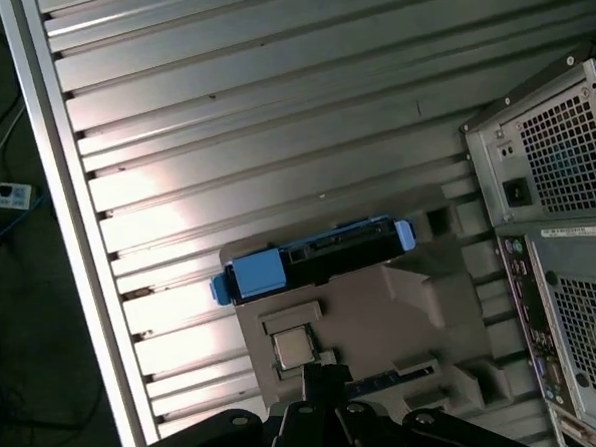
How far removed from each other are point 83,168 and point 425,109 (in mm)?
332

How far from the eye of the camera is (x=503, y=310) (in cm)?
37.7

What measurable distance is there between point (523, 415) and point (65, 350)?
4.046 ft

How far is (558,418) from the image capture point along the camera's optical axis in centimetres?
34.9

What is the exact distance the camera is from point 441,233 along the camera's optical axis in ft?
1.15

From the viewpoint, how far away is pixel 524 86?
0.898 ft

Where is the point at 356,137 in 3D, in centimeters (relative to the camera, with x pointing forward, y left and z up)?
(38.2, -5.6, 8.2)

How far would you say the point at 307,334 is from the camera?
1.178ft

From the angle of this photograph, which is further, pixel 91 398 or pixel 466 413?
pixel 91 398

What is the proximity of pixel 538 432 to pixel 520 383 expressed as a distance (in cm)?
5.0

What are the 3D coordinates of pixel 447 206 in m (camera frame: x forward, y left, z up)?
(0.336, -0.126, 0.014)

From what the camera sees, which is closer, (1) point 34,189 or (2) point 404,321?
(2) point 404,321

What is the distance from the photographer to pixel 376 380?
35.5 cm

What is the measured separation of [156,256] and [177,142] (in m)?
0.11

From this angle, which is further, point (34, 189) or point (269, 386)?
point (34, 189)

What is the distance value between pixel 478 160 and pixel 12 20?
0.46m

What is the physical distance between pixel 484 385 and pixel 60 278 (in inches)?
47.90

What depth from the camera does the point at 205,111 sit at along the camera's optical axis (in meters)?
0.38

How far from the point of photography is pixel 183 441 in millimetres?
92

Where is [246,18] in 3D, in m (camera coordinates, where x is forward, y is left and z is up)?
(0.385, 0.050, 0.198)

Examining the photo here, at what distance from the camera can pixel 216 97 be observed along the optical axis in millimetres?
385
